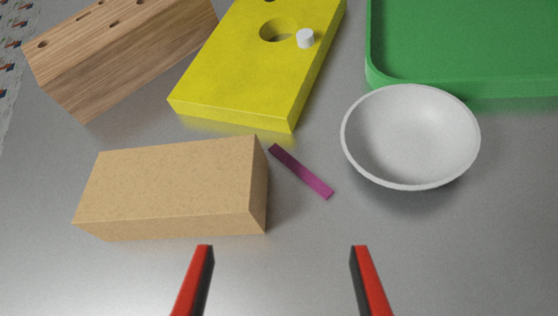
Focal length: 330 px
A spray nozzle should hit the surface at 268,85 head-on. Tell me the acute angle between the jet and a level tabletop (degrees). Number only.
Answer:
90
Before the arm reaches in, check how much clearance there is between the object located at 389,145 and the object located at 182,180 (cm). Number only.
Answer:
6.5
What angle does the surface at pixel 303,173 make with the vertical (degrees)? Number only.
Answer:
89
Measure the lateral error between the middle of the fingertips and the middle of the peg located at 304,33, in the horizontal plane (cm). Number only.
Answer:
24.8
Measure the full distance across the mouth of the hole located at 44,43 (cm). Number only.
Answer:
1.6
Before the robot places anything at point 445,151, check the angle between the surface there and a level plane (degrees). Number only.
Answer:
25
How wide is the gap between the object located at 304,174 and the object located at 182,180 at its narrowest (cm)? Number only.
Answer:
0.7
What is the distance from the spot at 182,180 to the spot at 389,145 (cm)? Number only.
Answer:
16.8
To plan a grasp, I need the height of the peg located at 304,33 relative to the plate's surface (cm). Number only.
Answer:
1.1
